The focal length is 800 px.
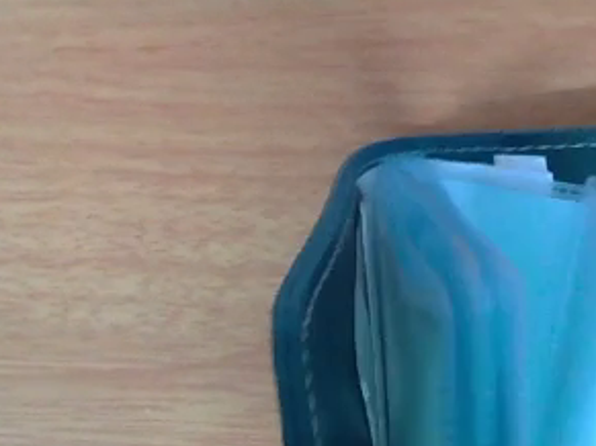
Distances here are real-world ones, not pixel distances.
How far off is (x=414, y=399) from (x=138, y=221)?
84 millimetres

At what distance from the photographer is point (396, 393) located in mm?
108

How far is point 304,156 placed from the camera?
158 mm

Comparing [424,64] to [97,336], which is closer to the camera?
[424,64]

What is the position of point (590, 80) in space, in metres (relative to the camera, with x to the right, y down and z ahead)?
(0.053, -0.026, 0.141)

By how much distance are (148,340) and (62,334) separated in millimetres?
20

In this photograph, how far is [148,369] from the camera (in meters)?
0.181

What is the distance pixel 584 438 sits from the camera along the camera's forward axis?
0.398ft

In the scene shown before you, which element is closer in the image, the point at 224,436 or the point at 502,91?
the point at 502,91

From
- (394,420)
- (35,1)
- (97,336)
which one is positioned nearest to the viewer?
(394,420)

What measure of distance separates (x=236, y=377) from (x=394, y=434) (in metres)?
0.075

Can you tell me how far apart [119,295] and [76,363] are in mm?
21

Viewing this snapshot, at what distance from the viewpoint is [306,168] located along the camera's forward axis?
159 mm

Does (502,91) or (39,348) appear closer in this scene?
(502,91)

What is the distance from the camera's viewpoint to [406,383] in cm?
10.8

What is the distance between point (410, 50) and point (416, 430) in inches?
2.85

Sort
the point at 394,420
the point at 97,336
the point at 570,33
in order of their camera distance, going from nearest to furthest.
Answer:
the point at 394,420 → the point at 570,33 → the point at 97,336

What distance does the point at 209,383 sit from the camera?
0.587 ft

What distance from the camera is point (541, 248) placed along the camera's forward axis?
127 mm

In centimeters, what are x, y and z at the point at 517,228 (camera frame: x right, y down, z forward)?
(3.6, 0.1, 12.7)

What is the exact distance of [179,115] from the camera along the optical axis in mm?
161

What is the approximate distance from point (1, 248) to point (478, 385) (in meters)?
0.116

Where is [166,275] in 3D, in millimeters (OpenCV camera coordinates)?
(-27, 11, 173)
